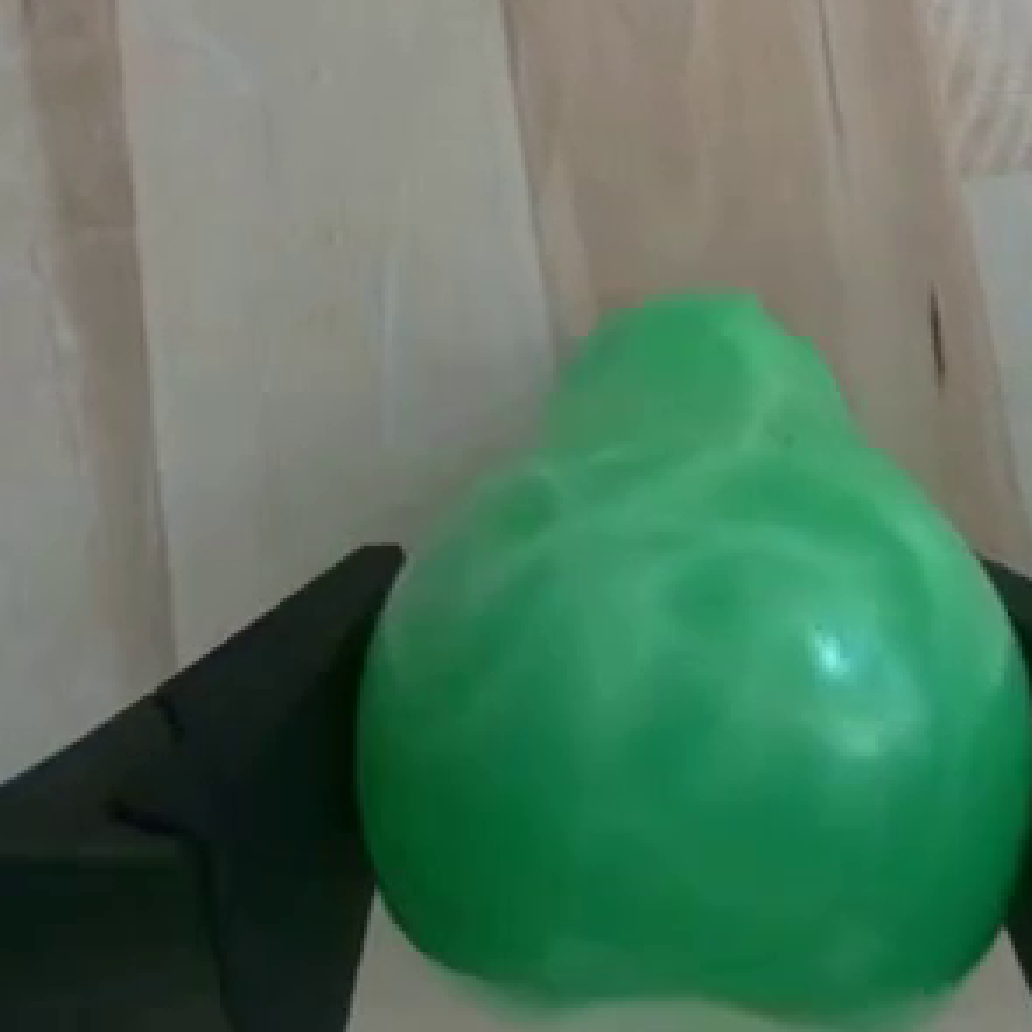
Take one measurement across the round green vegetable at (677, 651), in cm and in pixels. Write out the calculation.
Actual size: about 4.2 cm
Opposite edges: (380, 633), (1023, 673)
Apparent size = sqrt((1023 - 380)^2 + (673 - 633)^2) = 644 px
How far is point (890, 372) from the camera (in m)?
0.108
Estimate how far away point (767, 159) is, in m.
0.111
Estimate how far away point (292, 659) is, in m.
0.080
